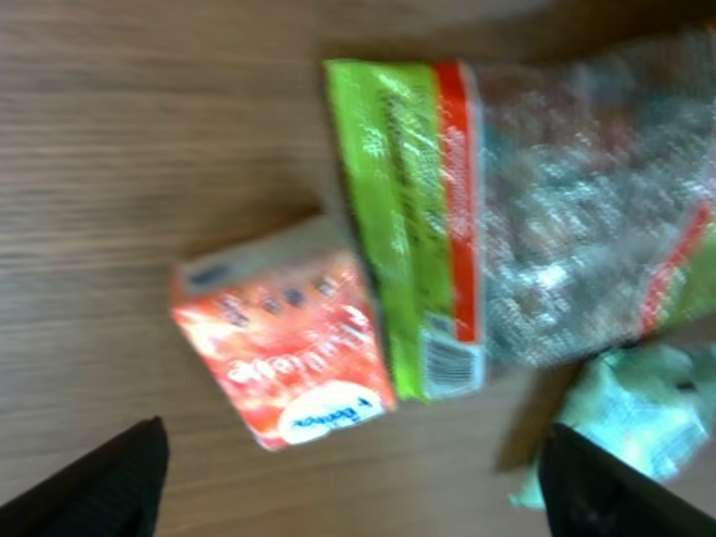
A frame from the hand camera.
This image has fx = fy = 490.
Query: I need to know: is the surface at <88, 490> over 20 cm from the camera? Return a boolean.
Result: False
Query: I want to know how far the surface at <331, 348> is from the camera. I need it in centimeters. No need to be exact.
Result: 15
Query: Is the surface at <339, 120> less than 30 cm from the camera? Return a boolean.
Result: True
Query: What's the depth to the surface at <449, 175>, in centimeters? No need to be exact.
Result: 13
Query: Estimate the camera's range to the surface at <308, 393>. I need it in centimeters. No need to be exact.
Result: 16
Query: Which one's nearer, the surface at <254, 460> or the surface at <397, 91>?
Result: surface at <397, 91>
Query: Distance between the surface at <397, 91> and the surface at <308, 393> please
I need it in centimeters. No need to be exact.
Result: 10
